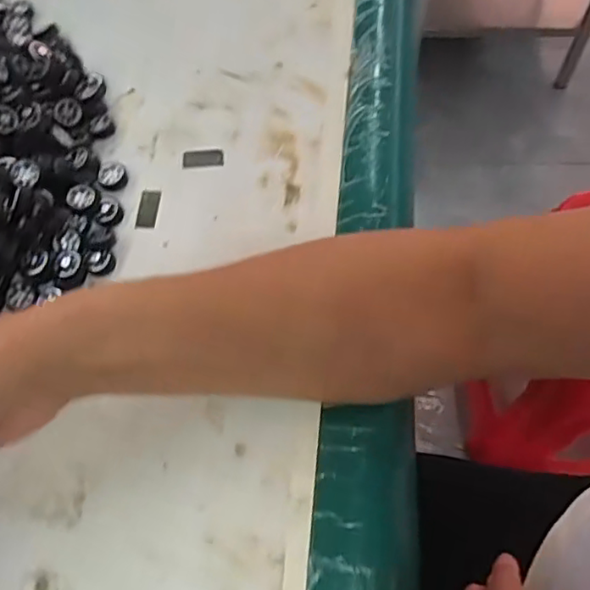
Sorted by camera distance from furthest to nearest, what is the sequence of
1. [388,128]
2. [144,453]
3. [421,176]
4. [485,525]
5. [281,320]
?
1. [421,176]
2. [485,525]
3. [388,128]
4. [144,453]
5. [281,320]

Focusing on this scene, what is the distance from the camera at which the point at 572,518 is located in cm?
45.3

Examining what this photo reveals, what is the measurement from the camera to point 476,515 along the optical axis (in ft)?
1.62

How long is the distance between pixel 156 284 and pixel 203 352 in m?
0.04

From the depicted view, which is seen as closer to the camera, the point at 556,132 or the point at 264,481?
the point at 264,481

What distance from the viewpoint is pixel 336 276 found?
0.950 ft

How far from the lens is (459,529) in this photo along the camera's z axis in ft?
1.61

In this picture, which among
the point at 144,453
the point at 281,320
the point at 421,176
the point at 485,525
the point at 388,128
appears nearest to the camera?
the point at 281,320

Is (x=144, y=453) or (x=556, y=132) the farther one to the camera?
(x=556, y=132)

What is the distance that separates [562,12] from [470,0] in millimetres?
277

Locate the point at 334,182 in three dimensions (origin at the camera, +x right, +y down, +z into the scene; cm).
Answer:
(2.6, -7.3, 38.8)

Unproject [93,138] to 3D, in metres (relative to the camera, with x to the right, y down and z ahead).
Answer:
(-0.138, -0.107, 0.410)

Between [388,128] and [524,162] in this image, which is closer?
[388,128]

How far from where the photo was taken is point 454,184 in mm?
1297

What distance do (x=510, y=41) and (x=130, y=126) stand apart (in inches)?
46.50

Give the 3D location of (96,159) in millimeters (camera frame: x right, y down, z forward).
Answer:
(-134, -91, 404)

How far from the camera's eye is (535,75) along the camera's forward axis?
4.552ft

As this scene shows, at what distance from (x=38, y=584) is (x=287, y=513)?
0.13 metres

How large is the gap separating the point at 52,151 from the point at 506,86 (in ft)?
3.95

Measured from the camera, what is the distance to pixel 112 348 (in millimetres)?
283

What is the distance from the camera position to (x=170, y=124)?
41.6 centimetres

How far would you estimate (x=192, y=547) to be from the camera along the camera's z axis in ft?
1.01

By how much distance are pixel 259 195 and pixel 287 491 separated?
18.5cm
